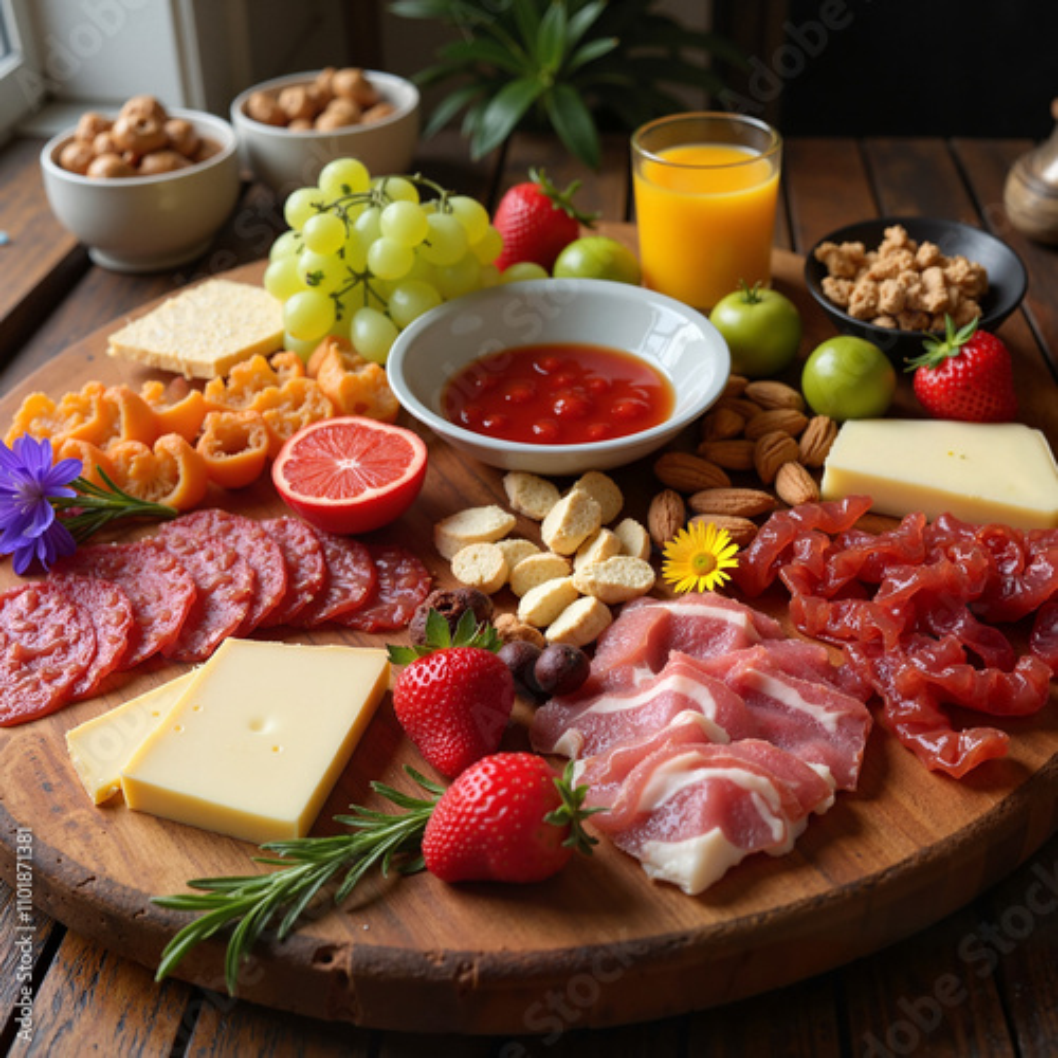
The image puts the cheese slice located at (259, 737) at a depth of 68.3 centimeters.
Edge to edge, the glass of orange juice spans 6.8 centimeters.
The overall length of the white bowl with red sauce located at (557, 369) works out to 15.4 centimeters.
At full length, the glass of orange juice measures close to 9.6 centimeters.
